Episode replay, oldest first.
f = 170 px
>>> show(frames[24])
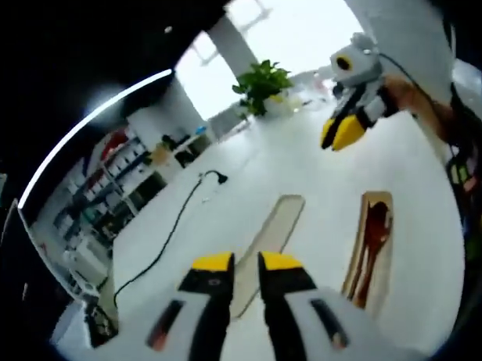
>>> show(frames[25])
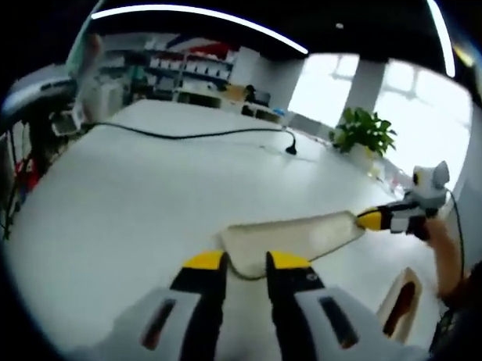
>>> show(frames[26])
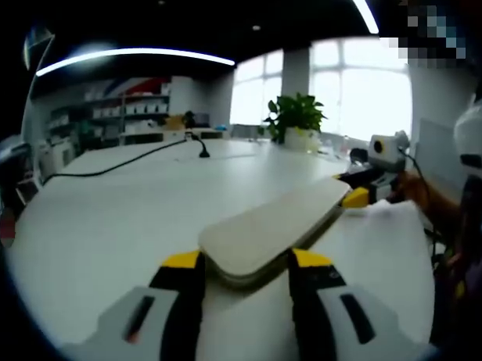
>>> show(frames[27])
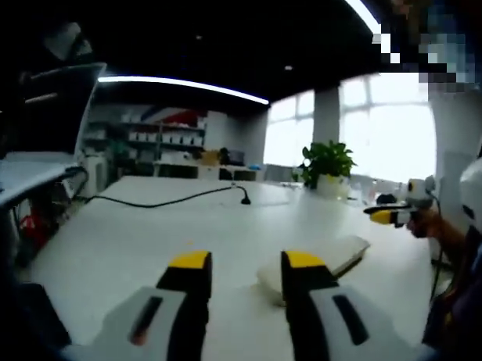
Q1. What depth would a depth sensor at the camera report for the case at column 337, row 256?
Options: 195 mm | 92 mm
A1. 195 mm

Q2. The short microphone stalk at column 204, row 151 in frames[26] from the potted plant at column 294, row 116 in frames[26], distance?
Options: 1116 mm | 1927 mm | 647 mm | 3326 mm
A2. 647 mm

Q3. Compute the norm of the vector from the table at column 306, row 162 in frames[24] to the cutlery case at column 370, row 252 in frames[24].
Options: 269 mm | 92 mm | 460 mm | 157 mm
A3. 269 mm

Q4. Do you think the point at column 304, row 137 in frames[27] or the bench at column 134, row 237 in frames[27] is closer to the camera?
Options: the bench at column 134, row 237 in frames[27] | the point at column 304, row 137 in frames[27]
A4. the bench at column 134, row 237 in frames[27]

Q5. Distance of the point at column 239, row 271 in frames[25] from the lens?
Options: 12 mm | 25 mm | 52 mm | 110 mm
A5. 110 mm

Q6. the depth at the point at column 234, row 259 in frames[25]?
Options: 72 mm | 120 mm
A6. 120 mm

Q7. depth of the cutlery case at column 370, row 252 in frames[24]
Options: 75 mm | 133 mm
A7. 133 mm

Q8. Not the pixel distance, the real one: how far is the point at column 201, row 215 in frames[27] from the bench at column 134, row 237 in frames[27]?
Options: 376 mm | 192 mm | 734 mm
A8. 192 mm

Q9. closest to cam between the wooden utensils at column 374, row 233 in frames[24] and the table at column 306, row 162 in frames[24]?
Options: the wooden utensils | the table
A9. the wooden utensils

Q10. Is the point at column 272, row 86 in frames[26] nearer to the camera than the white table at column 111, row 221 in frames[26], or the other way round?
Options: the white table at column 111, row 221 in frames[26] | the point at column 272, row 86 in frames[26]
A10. the white table at column 111, row 221 in frames[26]

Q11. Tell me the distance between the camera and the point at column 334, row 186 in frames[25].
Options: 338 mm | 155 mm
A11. 338 mm

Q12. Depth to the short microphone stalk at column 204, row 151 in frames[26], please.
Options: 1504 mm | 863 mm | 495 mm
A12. 495 mm

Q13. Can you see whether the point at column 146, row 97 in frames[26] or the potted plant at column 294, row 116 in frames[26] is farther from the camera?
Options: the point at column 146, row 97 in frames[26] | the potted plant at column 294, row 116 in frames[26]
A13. the point at column 146, row 97 in frames[26]

